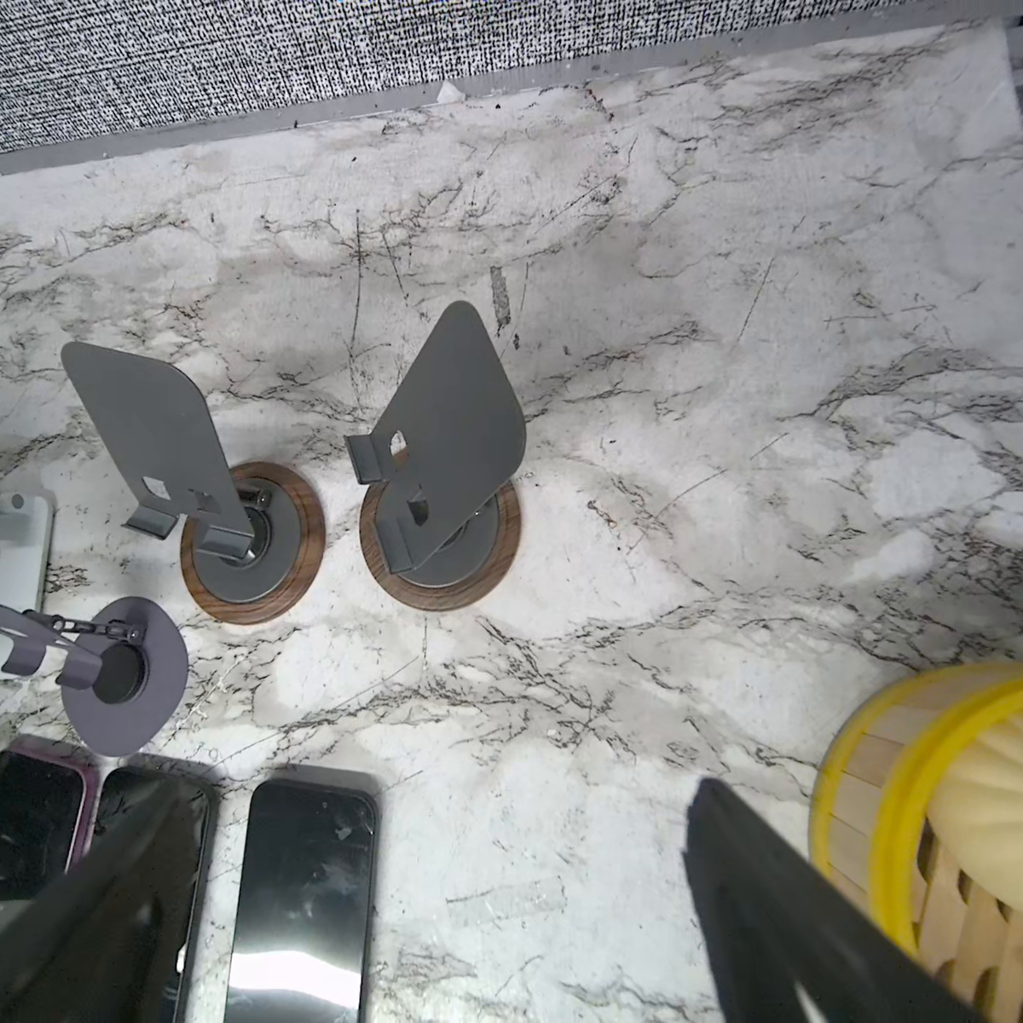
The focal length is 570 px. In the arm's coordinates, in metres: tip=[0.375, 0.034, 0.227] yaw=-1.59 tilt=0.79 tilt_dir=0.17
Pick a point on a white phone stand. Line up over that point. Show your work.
White phone stand: pixel (24, 550)
Where the gripper would land: (519, 733)
Offset right in the image ≈ -0.323 m
Offset up in the image ≈ 0.101 m
Image right, in the arm's axes = (cos(yaw), sin(yaw)) = (cos(-1.59), sin(-1.59)) = (-0.019, -1.000)
Image up, in the arm's axes = (-sin(yaw), cos(yaw)) = (1.000, -0.019)
Move = offset right * image right + offset up * image up = -0.323 * (-0.019, -1.000) + 0.101 * (1.000, -0.019) = (0.107, 0.321) m
Goal = tip + move = (0.375, 0.034) + (0.107, 0.321) = (0.482, 0.355) m
Distance to move = sqrt(0.107^2 + 0.321^2) = 0.338 m
Already lined up (within 0.02 m)? 0.338 >= 0.02, so no
